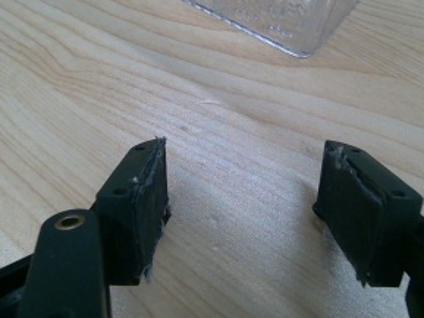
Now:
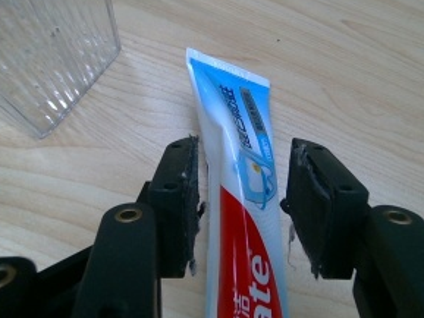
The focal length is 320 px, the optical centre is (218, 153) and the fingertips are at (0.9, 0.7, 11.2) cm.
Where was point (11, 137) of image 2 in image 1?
[265, 53]
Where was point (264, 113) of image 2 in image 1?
out of view
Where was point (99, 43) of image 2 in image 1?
out of view
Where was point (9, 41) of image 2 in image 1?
out of view
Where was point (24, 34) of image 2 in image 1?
out of view
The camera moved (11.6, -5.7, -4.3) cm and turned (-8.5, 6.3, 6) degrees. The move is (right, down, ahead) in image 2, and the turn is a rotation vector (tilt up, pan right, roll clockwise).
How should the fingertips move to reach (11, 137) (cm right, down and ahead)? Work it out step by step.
Match in image 1: (265, 53)
Lens distortion: small
Corrected for the turn = (265, 53) rotated by (8.5, -6.3, -6) degrees = (217, -4)
Parallax in x = 217 - 11 = 206 px
Pixels from centre = 217 - 218 = -1 px
Depth = (focal length * move right - pixels from centre * move ahead) / parallax = (320 * 11.6 - (-1) * (-4.3)) / 206 = (3712 - 4.3) / 206 = 3707.7 / 206 = 18.0 cm
Right of the camera: about -11.8 cm
Down from the camera: about -0.9 cm
Offset = (right, down, depth) - fingertips = (-11.8, -0.9, 18.0) - (0.9, 0.7, 11.2) = (-12.7, -1.6, 6.8) cm
Would closing now pinch that exact spot? no
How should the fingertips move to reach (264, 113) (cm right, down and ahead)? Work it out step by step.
Match in image 1: out of view, so can't triangulate
Depth by eye: about 17.8 cm
Right of the camera = (x - centre x) * depth / focal length = (264 - 218) * 17.8 / 320 = 2.6 cm
Down from the camera = (y - centre y) * depth / focal length = (113 - 153) * 17.8 / 320 = -2.2 cm
Offset = (right, down, depth) - fingertips = (2.6, -2.2, 17.8) - (0.9, 0.7, 11.2) = (1.7, -2.9, 6.6) cm
Would closing now pinch that exact spot? no
